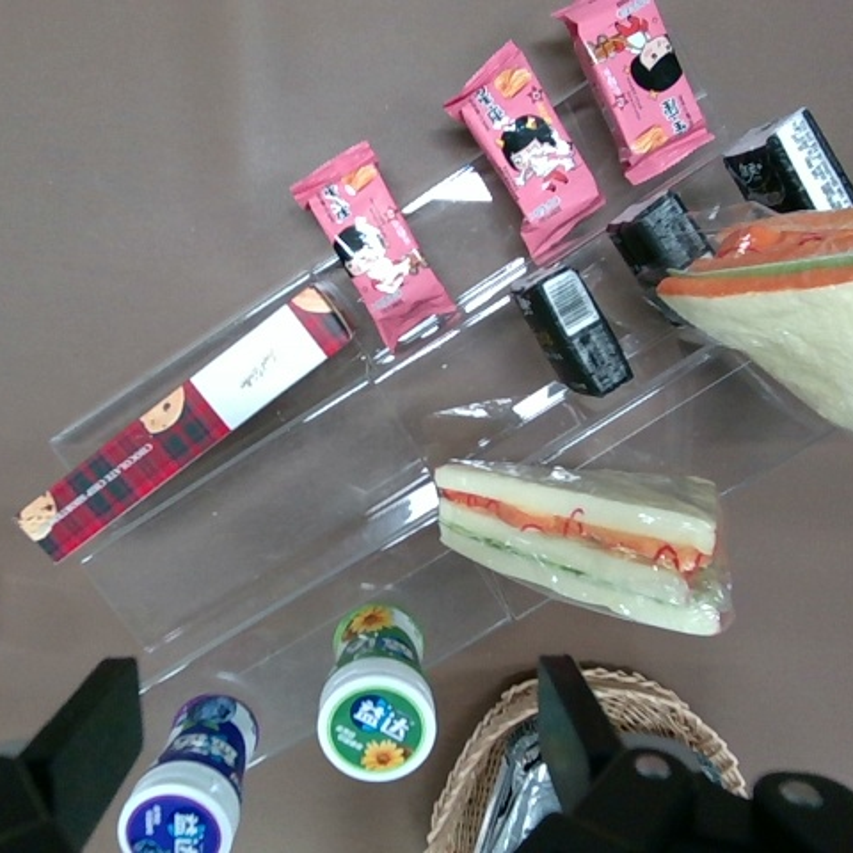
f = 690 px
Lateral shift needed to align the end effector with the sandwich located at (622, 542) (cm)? 11.0 cm right.
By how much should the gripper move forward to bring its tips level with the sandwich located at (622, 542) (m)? Looks like 0.139 m.
